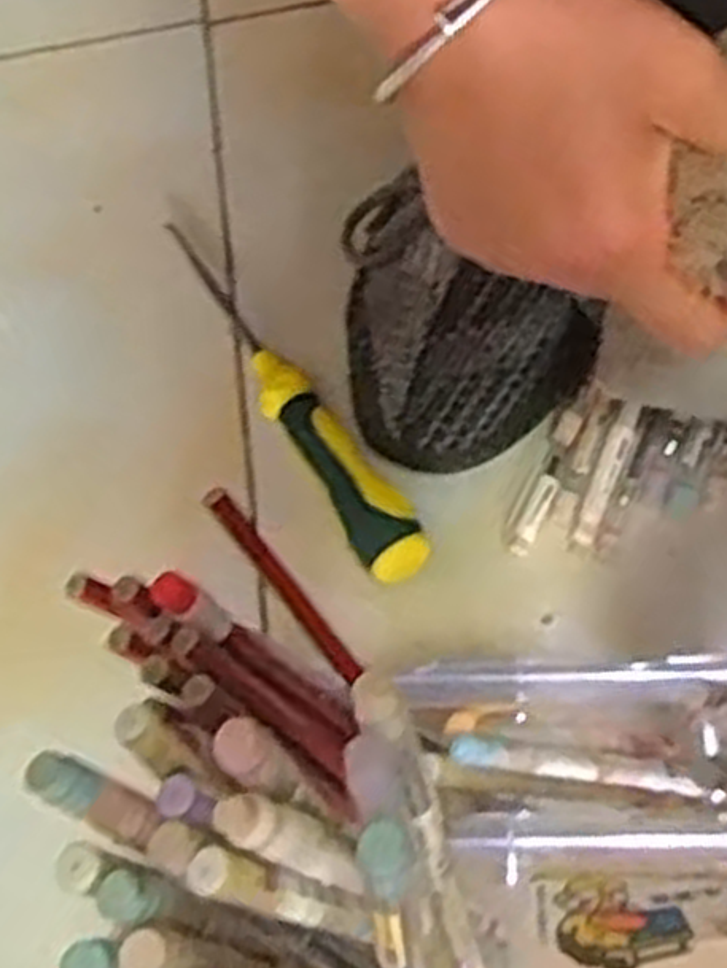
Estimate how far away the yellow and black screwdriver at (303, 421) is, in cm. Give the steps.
Opposite edges: (173, 222), (408, 578)
Actual span across the line of sight ~ 17.7 cm
Apparent span = sqrt((408 - 173)**2 + (578 - 222)**2) = 427 px
Focal length ~ 1260 px
Depth = focal length * actual span / apparent span = 1260 * 17.7 / 427 = 52.2 cm
